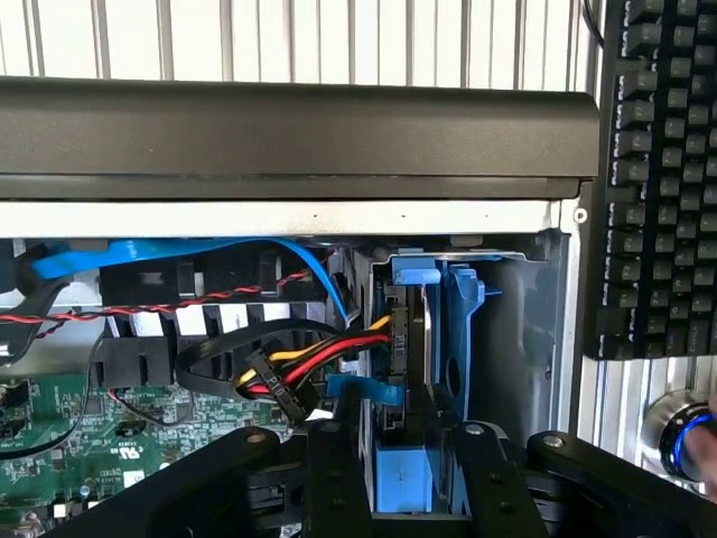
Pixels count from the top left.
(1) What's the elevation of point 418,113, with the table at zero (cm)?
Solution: 17.2 cm
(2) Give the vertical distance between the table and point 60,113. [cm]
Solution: 17.4 cm
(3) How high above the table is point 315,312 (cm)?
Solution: 10.4 cm
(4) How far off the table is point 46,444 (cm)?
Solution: 2.6 cm
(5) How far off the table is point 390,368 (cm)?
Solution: 15.6 cm
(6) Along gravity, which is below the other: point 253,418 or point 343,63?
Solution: point 343,63
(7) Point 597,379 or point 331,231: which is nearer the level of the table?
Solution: point 597,379
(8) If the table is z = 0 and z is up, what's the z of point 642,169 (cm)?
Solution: 3.9 cm
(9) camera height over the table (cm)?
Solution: 31.7 cm
